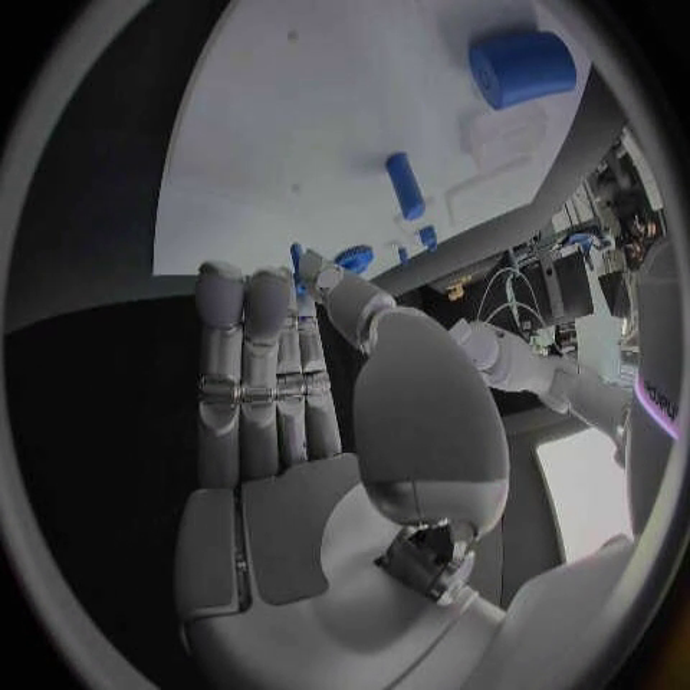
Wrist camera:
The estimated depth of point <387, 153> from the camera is 0.112 m.
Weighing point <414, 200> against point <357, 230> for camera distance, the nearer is point <414, 200>.
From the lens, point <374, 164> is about 0.120 m away.
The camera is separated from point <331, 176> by 0.119 m.
